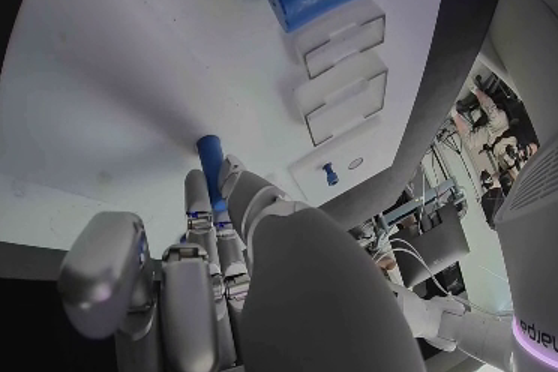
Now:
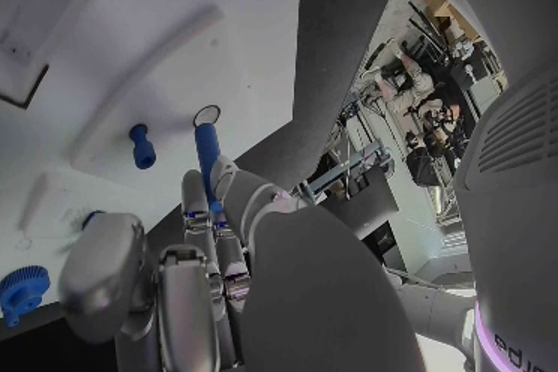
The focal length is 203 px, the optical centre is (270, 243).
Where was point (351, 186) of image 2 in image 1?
[424, 222]
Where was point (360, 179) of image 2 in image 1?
[434, 216]
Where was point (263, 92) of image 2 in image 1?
[381, 150]
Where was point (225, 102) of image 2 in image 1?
[363, 155]
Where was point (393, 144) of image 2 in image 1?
[468, 183]
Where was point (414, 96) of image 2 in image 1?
[489, 133]
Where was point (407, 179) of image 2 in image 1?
[481, 221]
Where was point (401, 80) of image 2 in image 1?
[476, 115]
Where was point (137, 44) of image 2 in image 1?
[344, 127]
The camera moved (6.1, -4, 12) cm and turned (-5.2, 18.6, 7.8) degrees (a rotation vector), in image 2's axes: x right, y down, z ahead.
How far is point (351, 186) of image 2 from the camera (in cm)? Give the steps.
In image 1: (424, 222)
Lens distortion: too large to triangulate
Depth by eye ≈ 136.4 cm
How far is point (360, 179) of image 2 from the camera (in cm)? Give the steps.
In image 1: (434, 216)
Lens distortion: too large to triangulate
Depth by eye ≈ 135.0 cm
